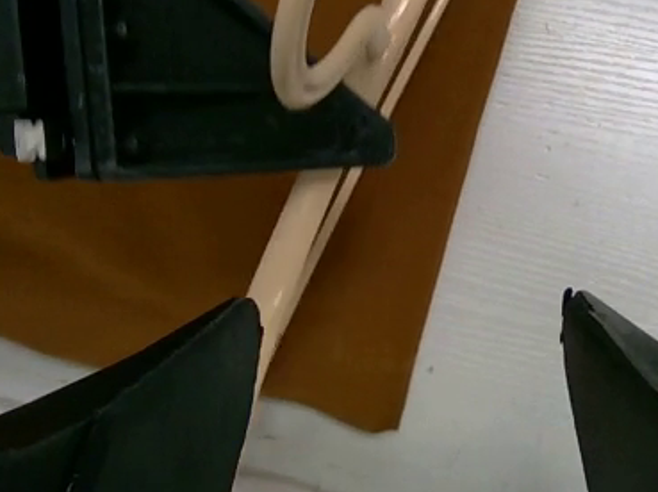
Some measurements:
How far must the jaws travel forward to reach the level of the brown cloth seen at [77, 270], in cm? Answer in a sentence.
Projected onto the approach axis, the distance from the fingertips to the brown cloth seen at [77, 270] comes to 12.3 centimeters.
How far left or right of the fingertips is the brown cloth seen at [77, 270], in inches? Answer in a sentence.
Centering the tool tip on the brown cloth seen at [77, 270] calls for a sideways translation of 6.8 inches to the left.
